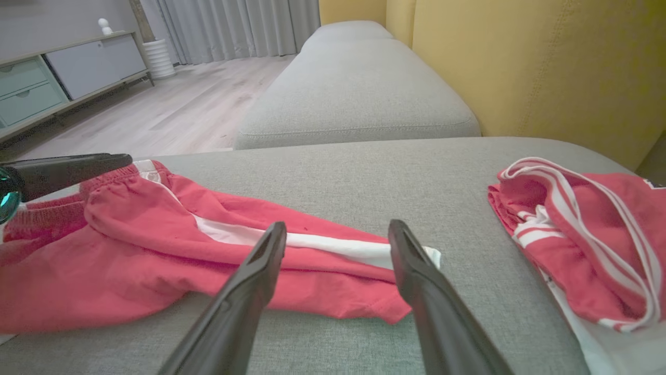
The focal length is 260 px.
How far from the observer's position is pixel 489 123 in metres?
0.547

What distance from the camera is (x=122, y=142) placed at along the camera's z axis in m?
1.459

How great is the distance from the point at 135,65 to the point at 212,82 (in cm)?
70.2

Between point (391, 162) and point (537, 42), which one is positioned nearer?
point (391, 162)

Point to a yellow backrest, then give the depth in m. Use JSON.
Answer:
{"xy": [546, 67], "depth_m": 0.412}

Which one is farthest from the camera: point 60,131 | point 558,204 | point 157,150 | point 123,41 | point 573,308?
point 123,41

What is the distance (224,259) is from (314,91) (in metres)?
0.564

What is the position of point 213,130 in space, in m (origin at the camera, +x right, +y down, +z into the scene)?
(-0.689, -0.450, 1.467)

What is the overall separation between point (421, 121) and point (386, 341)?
47.4 cm

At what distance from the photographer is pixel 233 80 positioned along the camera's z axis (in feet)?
7.650

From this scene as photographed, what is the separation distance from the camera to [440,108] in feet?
1.799

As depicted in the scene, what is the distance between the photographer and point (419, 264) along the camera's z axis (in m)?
0.081

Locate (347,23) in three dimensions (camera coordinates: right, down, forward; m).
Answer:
(0.118, -1.531, 2.089)

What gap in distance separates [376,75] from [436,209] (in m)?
0.577

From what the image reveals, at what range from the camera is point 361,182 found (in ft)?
0.960

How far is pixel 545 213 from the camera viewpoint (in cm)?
19.1

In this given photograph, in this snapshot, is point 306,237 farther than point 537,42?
No

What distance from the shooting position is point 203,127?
4.945ft
